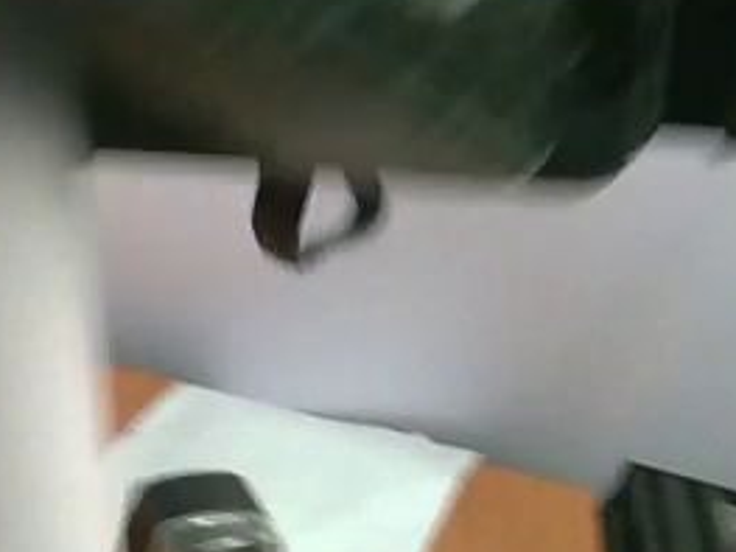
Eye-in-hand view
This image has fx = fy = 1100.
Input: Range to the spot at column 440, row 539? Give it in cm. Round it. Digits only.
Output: 69
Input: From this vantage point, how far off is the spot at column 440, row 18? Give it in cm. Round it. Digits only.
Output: 7
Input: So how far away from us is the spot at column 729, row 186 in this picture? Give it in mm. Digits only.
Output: 739
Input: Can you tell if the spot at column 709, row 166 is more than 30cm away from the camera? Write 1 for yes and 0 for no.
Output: 1
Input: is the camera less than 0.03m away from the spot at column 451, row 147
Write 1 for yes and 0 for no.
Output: 0
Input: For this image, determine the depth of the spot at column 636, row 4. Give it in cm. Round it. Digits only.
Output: 8
